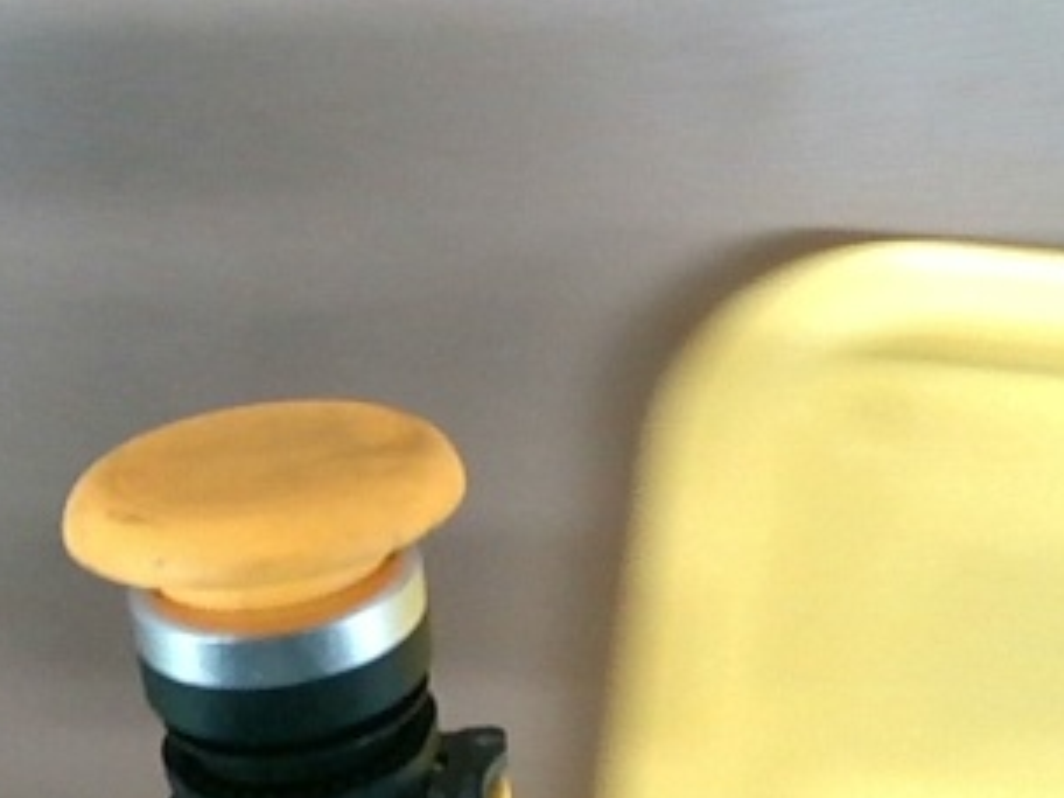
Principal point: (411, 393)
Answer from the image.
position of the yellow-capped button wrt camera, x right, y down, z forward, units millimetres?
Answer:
(-15, 11, 124)
